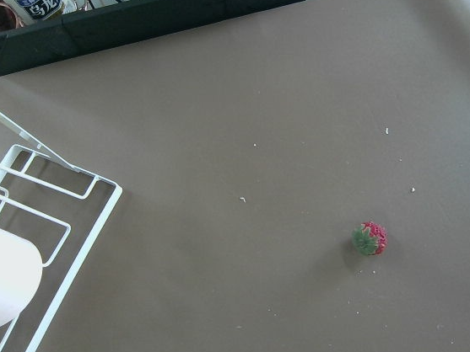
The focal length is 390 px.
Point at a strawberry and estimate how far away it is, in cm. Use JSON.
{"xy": [370, 241], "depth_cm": 36.3}
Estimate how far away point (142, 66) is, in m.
0.472
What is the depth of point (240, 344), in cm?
36.0
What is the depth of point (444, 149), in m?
0.426
